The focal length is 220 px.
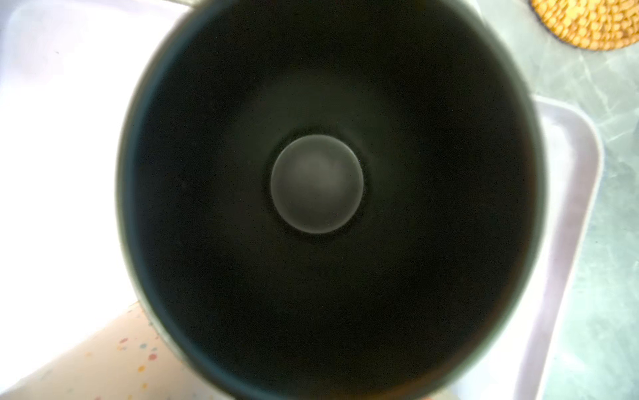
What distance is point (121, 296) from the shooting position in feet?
0.487

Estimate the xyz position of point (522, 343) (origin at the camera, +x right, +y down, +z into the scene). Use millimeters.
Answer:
(146, 98, 156)

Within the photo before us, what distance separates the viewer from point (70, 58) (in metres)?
0.138

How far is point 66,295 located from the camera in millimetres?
147

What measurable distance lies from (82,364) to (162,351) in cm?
2.3

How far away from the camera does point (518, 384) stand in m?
0.156

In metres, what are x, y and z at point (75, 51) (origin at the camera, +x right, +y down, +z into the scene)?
(-0.146, -0.082, 0.138)

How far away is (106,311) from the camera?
0.489 ft

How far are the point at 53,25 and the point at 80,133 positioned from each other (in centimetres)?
6.2

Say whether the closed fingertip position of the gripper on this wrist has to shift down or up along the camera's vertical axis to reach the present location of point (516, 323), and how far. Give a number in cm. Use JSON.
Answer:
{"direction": "down", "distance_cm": 3.4}

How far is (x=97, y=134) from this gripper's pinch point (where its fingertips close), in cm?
16.6

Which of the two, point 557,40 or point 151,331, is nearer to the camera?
point 151,331

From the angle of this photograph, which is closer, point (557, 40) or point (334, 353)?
point (334, 353)

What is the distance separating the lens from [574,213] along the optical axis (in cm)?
14.5

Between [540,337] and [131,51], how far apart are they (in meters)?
0.317

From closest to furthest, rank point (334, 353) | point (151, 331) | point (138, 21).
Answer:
point (334, 353) < point (151, 331) < point (138, 21)

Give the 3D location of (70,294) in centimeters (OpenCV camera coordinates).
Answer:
(-15.9, 6.2, 14.7)

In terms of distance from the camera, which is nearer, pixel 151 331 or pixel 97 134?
pixel 151 331

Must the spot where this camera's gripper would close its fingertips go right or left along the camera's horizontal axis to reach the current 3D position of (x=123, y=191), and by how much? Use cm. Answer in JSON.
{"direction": "left", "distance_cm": 3.8}

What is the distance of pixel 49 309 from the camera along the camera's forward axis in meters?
0.148

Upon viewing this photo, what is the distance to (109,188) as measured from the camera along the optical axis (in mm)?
144

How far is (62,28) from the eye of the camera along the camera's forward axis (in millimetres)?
137

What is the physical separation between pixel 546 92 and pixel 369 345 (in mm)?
195

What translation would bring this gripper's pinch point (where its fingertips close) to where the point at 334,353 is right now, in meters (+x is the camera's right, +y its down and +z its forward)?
(0.007, -0.010, -0.033)

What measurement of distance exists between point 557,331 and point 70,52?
35.0 cm

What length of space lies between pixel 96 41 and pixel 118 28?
1.6cm

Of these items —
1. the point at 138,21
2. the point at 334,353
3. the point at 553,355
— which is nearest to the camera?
the point at 334,353
